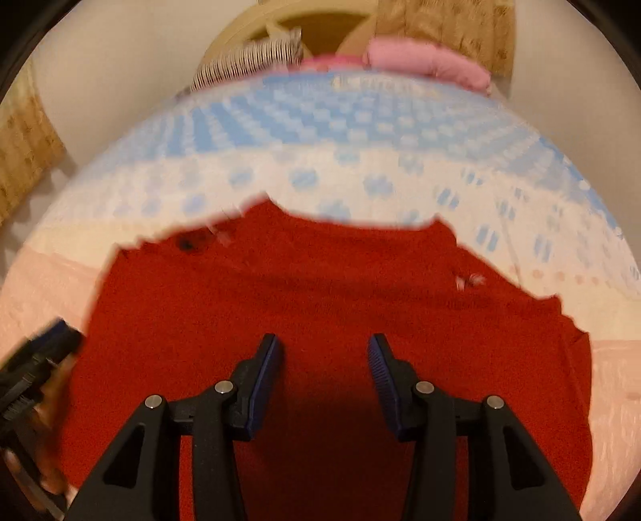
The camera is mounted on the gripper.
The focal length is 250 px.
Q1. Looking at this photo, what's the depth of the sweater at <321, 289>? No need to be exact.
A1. approx. 162 mm

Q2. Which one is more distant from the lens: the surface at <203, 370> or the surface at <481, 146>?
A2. the surface at <481, 146>

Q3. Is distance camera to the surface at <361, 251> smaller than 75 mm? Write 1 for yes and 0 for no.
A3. 0

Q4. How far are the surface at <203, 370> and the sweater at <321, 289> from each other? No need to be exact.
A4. approx. 91 mm

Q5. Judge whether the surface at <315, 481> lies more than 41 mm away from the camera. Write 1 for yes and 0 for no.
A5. 1

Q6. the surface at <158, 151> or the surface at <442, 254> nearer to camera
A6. the surface at <442, 254>

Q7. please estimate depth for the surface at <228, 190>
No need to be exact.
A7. approx. 242 mm

